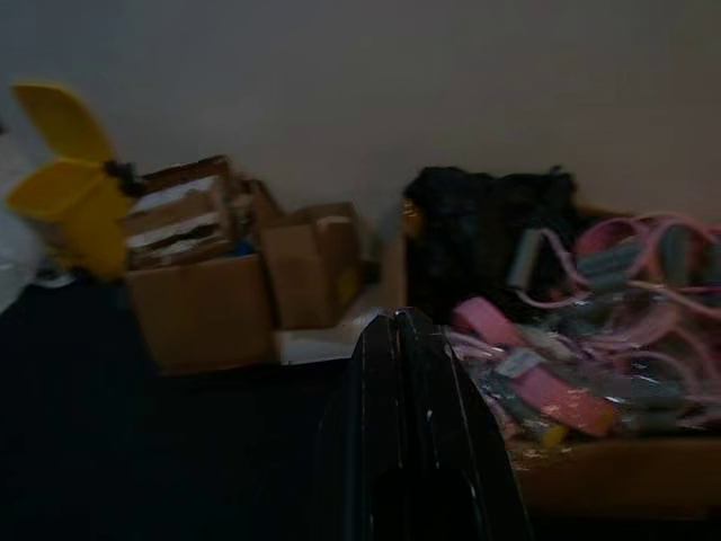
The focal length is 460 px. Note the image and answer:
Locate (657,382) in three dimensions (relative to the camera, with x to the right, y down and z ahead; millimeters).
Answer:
(363, 140, 570)

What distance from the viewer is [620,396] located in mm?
574

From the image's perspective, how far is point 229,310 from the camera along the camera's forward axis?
2.973ft

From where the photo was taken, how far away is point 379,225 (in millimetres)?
1024

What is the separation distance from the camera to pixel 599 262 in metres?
0.649

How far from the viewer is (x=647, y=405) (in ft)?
1.835

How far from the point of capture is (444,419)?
68 mm

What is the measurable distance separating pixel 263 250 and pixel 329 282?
0.464 ft

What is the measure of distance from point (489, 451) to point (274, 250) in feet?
2.727

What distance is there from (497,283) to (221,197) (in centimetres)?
53.3

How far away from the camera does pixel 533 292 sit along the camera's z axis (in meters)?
0.693

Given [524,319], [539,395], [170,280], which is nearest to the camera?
[539,395]

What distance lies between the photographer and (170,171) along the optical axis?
978 mm

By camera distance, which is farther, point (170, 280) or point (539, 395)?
point (170, 280)

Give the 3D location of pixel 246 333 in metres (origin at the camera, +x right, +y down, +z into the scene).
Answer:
(-0.239, 0.126, 0.928)

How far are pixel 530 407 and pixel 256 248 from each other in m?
0.582

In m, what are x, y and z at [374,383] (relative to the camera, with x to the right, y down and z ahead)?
(0.002, 0.019, 0.075)

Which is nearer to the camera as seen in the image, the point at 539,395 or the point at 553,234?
the point at 539,395

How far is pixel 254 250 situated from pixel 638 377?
2.195 feet

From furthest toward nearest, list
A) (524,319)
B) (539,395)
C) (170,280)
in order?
(170,280)
(524,319)
(539,395)

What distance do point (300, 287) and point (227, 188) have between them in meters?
0.250

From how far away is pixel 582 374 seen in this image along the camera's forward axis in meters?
0.610

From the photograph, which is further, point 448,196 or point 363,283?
point 363,283
